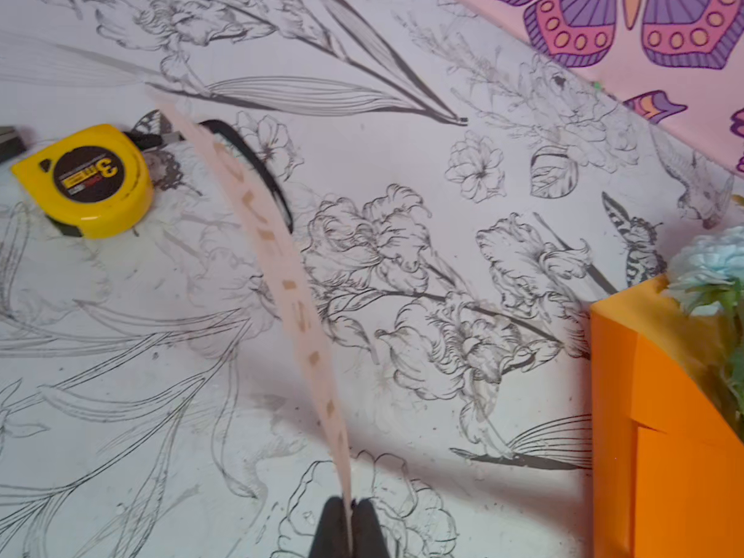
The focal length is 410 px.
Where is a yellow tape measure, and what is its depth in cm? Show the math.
Position in the image: (86, 179)
Endpoints: (65, 138), (113, 235)
Apparent size = √((113 − 65)² + (235 − 138)²) = 108 px
True size ≈ 5.6 cm
Distance = focal length × true size / apparent size = 410 × 5.6 / 108 = 21.3 cm
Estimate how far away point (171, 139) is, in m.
0.27
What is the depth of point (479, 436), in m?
0.27
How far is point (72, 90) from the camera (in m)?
0.26
